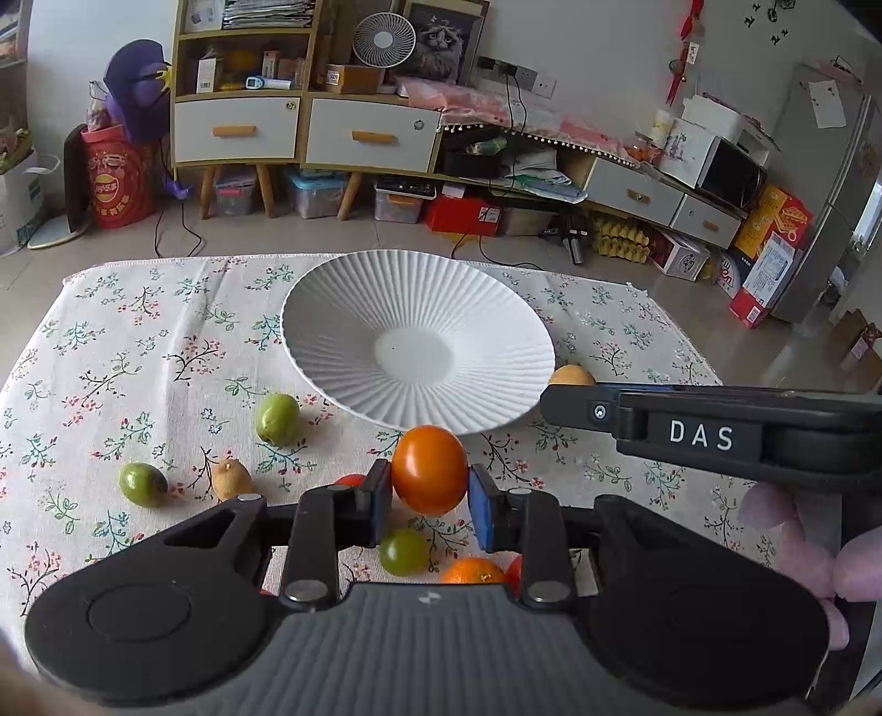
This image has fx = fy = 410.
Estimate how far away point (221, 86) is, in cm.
79.9
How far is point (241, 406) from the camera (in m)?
0.266
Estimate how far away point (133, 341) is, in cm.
28.4
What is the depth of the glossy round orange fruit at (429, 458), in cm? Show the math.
Physical span: about 3.3 cm
Edge pixels: (429, 426), (429, 515)
Apparent span = 515 - 426 = 89 px
Depth = focal length * physical span / apparent span = 410 * 3.3 / 89 = 15.2 cm
